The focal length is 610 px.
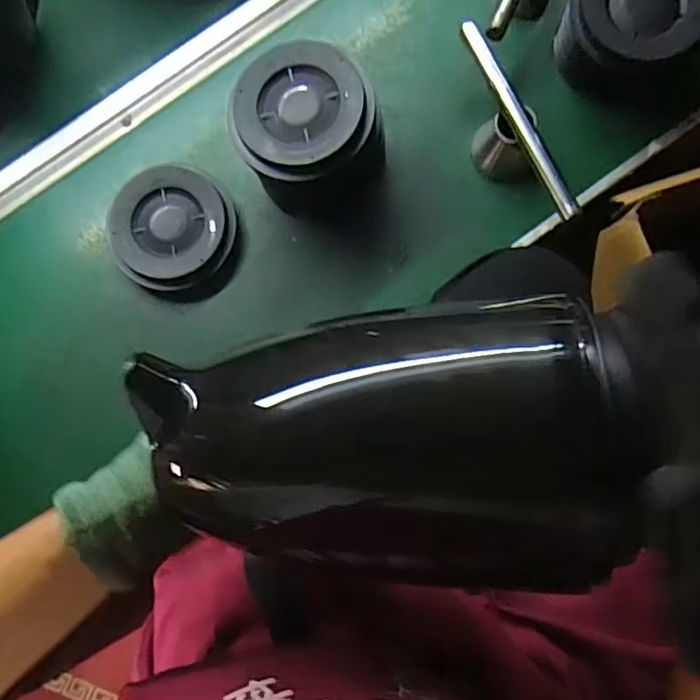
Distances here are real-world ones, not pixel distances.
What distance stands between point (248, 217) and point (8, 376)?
0.27 metres

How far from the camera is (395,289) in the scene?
0.58 meters

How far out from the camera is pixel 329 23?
61.8 cm

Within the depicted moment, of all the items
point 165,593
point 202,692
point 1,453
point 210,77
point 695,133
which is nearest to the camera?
point 202,692

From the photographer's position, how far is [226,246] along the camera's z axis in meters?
0.58

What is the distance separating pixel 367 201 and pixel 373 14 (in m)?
0.20

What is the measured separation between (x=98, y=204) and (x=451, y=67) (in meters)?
0.38

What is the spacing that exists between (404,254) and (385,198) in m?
0.06

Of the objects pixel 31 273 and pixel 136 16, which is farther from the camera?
pixel 136 16

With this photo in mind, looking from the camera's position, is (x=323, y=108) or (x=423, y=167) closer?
(x=323, y=108)

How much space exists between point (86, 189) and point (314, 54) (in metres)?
0.27

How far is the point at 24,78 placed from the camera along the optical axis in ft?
2.09

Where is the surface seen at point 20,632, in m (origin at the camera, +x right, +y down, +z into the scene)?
(-0.158, 0.135, 0.292)

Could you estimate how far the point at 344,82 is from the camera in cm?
49.8

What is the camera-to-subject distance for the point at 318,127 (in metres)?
0.50

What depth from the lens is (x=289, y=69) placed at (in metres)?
0.51

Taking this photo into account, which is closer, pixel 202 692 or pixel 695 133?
pixel 202 692

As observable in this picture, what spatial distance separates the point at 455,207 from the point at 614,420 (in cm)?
37.7

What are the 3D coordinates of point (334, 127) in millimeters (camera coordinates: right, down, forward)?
(-13, -182, 499)

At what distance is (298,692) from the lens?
28.8 cm

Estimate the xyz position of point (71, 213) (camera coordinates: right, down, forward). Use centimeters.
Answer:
(-27.5, -13.5, 60.1)

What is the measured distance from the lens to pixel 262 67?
0.51m

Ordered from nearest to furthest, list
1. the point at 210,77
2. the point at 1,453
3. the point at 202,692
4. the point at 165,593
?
1. the point at 202,692
2. the point at 165,593
3. the point at 1,453
4. the point at 210,77
